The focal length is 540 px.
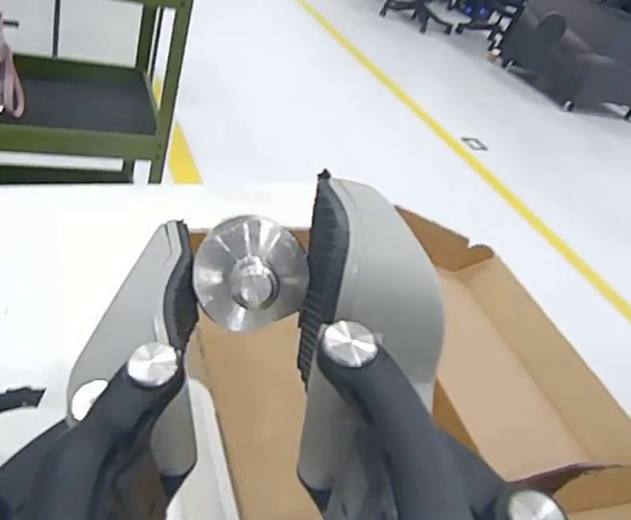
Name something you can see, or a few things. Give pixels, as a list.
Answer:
- silver disc (252, 277)

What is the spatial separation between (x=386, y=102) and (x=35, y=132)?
1.90 meters

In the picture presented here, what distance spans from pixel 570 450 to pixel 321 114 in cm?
191.2

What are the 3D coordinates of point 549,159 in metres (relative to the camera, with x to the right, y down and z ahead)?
(1.121, -0.490, 2.617)

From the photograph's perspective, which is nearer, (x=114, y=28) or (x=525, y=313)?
(x=525, y=313)

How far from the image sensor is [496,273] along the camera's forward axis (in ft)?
2.40

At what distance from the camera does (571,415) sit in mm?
606

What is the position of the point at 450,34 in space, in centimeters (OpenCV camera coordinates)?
(97.0, -165.1, 384.3)

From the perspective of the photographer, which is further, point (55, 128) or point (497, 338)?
point (55, 128)

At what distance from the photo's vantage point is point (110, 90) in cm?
118.1

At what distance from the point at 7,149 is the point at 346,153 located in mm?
1354

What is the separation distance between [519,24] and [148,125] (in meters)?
3.16

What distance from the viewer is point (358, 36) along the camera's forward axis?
3198 millimetres

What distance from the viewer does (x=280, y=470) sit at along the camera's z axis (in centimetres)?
46.5

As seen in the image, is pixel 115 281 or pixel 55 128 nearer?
pixel 115 281

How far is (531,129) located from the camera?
2846mm

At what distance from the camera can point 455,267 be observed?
74.0 cm

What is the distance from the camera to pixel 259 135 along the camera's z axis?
1.99m
